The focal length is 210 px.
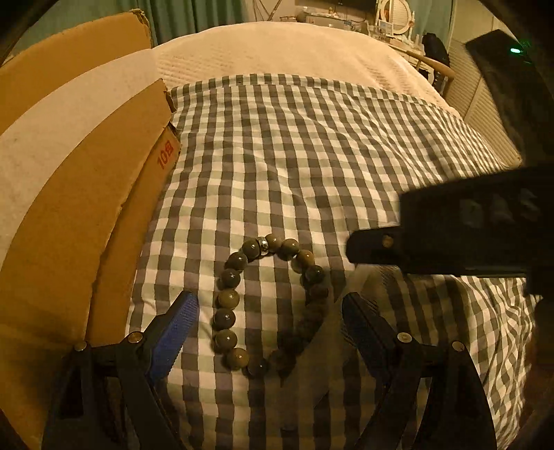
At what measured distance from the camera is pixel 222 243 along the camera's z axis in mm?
128

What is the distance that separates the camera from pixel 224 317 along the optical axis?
0.10m

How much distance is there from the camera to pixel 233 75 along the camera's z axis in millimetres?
222

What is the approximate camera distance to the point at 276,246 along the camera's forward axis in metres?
0.13

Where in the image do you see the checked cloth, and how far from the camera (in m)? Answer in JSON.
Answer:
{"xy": [294, 145], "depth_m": 0.174}

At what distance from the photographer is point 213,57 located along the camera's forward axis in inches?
9.11

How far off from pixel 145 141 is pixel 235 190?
73mm

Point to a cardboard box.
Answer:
(69,180)

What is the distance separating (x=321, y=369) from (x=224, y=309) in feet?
0.21

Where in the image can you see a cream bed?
[277,48]

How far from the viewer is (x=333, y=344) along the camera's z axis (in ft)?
0.33

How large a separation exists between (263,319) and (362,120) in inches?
9.12

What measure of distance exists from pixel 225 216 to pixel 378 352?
117 millimetres

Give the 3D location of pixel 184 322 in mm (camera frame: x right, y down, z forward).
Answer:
(-41, 42, 91)

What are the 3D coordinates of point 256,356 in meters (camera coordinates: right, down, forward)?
(-0.007, 0.065, 0.101)

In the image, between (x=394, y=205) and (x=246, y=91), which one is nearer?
(x=394, y=205)

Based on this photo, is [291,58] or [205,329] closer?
[205,329]

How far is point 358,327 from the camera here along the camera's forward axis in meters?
0.08

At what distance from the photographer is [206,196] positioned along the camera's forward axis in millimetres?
146

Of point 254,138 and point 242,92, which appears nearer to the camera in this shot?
point 254,138
